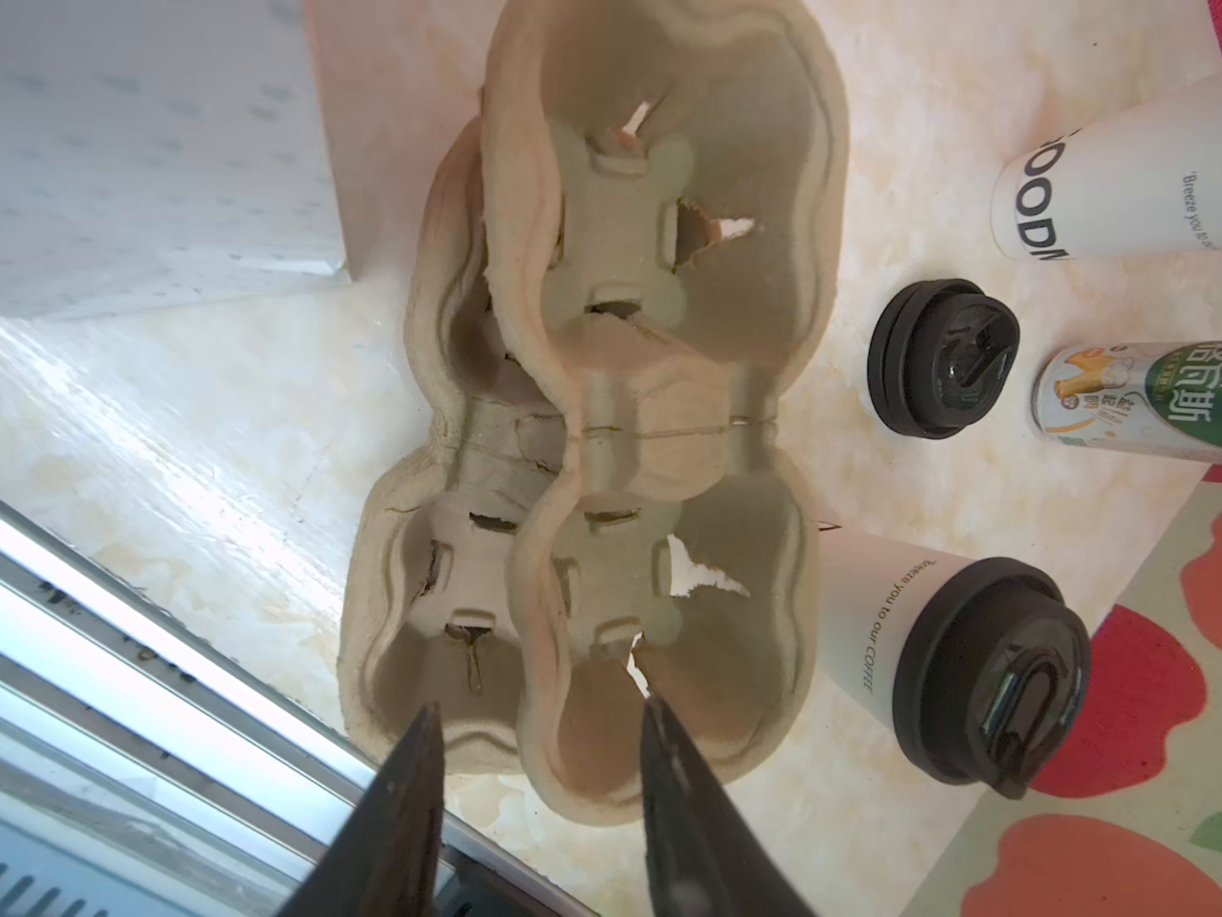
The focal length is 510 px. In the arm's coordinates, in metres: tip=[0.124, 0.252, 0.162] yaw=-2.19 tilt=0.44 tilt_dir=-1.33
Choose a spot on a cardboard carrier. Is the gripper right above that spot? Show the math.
Cardboard carrier: pixel (673, 444)
Where the gripper would land: (447, 527)
Offset right in the picture: about 0.051 m
Offset up in the picture: about 0.042 m
Picture right, in the arm's axes = (cos(yaw), sin(yaw)) = (cos(-2.19), sin(-2.19)) = (-0.580, -0.814)
Picture up, in the arm's axes = (-sin(yaw), cos(yaw)) = (0.814, -0.580)
Move = offset right * picture right + offset up * picture up = 0.051 * (-0.580, -0.814) + 0.042 * (0.814, -0.580) = (0.005, -0.066) m
New position = tip + move = (0.124, 0.252) + (0.005, -0.066) = (0.129, 0.186) m
Length of the move = sqrt(0.005^2 + (-0.066)^2) = 0.066 m
Lined up (within 0.02 m)? 0.066 >= 0.02, so no
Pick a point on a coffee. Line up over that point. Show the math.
Coffee: pixel (950, 659)
Where the gripper would land: (447, 527)
Offset right in the picture: about 0.173 m
Offset up in the picture: about -0.041 m
Picture right, in the arm's axes = (cos(yaw), sin(yaw)) = (cos(-2.19), sin(-2.19)) = (-0.580, -0.814)
Picture up, in the arm's axes = (-sin(yaw), cos(yaw)) = (0.814, -0.580)
Move = offset right * picture right + offset up * picture up = 0.173 * (-0.580, -0.814) + (-0.041) * (0.814, -0.580) = (-0.134, -0.117) m
New position = tip + move = (0.124, 0.252) + (-0.134, -0.117) = (-0.010, 0.135) m
Length of the move = sqrt((-0.134)^2 + (-0.117)^2) = 0.178 m
Lined up already (within 0.02 m)? 0.178 >= 0.02, so no
